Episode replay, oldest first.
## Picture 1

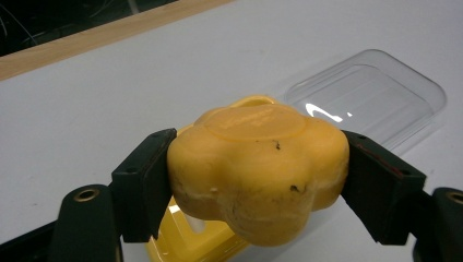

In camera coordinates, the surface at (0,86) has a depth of 26.3 cm.
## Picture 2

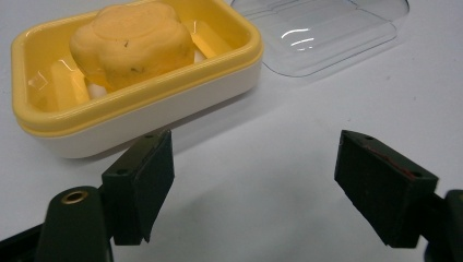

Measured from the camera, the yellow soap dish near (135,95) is 11.0 cm away.
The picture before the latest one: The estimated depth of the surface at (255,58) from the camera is 27.9 cm.
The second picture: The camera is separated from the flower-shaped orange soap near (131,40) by 11.6 cm.
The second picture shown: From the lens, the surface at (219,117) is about 14.6 cm away.
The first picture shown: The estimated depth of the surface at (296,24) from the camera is 31.7 cm.
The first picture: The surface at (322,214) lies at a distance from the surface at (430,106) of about 16.3 cm.
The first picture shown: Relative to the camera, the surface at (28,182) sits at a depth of 19.6 cm.
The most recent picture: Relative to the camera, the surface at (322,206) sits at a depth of 11.2 cm.
